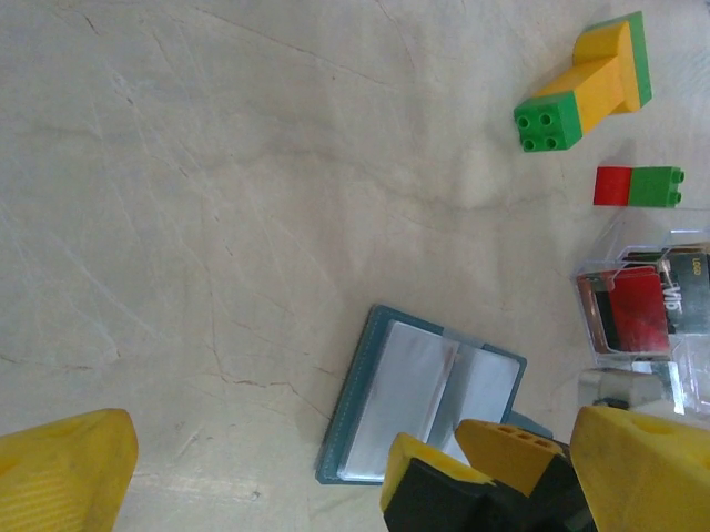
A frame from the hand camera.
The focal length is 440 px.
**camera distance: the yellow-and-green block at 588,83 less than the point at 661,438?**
No

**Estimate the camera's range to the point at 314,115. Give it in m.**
Somewhere near 0.210 m.

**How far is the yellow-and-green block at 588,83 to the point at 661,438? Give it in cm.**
Close to 27.2 cm.

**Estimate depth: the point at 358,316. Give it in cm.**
That's 24.4 cm.

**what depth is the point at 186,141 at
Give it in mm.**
I'd estimate 180 mm.

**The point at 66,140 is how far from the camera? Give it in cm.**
Approximately 15.7 cm.

